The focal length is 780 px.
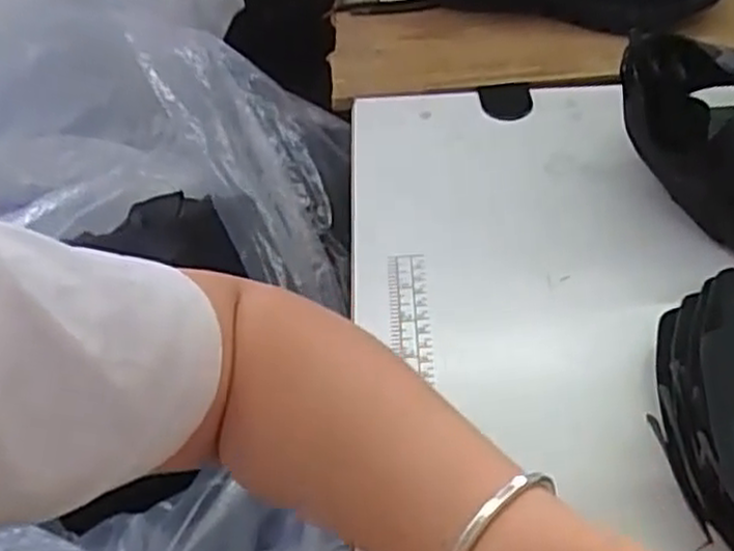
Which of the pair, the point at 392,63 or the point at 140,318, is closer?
the point at 140,318

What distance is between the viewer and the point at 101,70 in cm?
72.5

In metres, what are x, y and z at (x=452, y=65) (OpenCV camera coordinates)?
(0.070, -0.170, 0.622)

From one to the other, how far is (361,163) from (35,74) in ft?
1.17

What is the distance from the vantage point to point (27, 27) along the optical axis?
74.3 cm

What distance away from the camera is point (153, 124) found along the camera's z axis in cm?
75.5

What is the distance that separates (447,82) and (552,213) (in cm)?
15.2

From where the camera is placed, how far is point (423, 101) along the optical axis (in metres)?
0.59

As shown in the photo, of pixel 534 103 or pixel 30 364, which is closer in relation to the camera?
pixel 30 364

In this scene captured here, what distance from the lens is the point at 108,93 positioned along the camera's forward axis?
74.3cm

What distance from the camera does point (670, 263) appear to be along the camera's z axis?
1.527 ft

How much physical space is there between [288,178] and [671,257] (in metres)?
0.29

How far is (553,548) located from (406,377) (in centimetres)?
10.1

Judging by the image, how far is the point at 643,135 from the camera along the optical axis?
1.531 ft

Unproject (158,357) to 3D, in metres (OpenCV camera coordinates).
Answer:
(-0.075, 0.029, 0.303)

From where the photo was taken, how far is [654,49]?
1.456ft

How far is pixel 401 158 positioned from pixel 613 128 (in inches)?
6.33

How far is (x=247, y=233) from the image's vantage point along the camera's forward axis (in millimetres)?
534

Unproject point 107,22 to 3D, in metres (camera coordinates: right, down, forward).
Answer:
(-0.211, -0.210, 0.669)

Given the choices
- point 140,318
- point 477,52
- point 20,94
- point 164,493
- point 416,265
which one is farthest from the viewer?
point 20,94

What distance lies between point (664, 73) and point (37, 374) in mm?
365

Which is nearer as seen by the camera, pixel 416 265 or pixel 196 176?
pixel 416 265

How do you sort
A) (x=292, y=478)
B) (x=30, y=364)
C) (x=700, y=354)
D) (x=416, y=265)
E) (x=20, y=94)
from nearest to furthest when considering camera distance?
(x=30, y=364) → (x=292, y=478) → (x=700, y=354) → (x=416, y=265) → (x=20, y=94)
